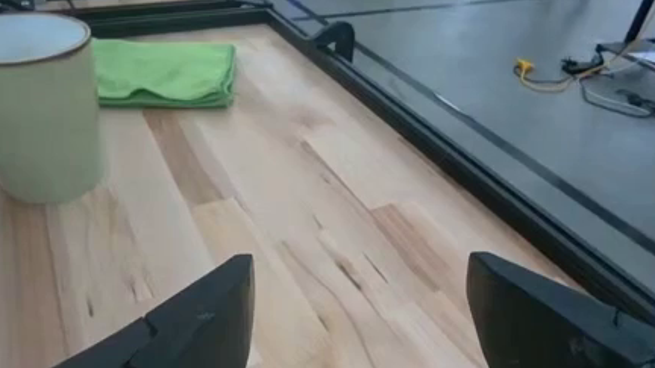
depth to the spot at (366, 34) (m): 3.22
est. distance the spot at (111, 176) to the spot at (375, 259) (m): 0.23
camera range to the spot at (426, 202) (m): 0.42
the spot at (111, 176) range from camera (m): 0.40
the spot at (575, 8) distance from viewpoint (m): 4.02
